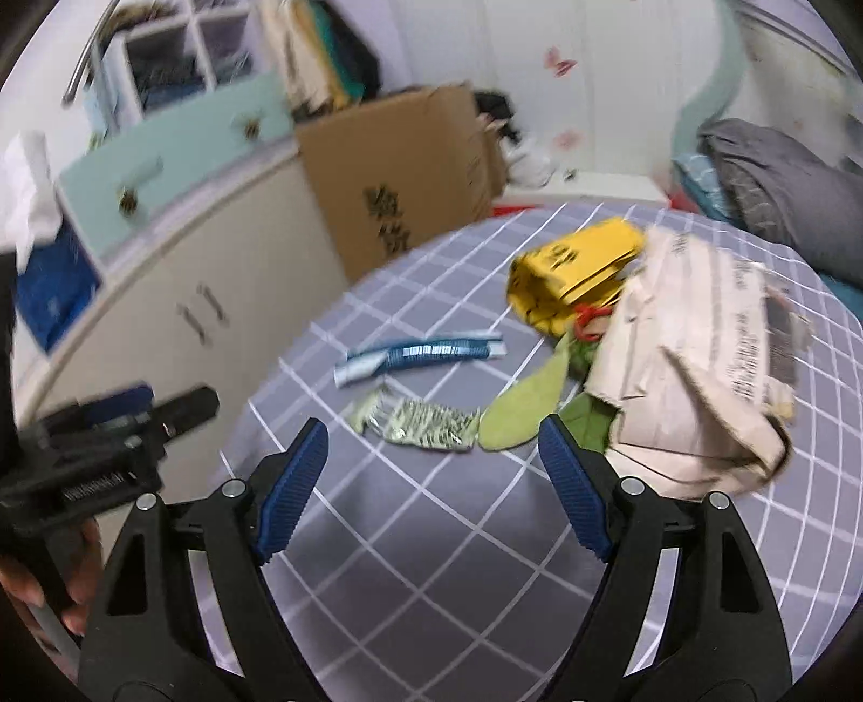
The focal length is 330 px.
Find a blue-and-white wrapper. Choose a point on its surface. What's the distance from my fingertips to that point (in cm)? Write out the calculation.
Where the fingertips would meet: pixel (435, 424), depth ≈ 12.9 cm
Blue-and-white wrapper: pixel (422, 353), depth ≈ 19.6 cm
Ahead = object depth - fingertip depth = 19.6 - 12.9 = 6.7 cm
Right of the fingertips ≈ -0.8 cm
Down from the fingertips ≈ -2.4 cm
Straight-line distance = √(ahead² + right² + down²) = √(6.7² + (-0.8)² + (-2.4)²) = 7.2 cm
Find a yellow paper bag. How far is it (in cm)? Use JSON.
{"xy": [573, 271], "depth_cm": 17.1}
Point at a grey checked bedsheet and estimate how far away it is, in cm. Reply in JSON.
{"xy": [431, 539], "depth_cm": 12.7}
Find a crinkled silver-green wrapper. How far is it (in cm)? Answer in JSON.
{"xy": [414, 425], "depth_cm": 17.1}
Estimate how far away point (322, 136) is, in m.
0.747
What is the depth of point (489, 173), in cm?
107.3
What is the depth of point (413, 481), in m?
0.149
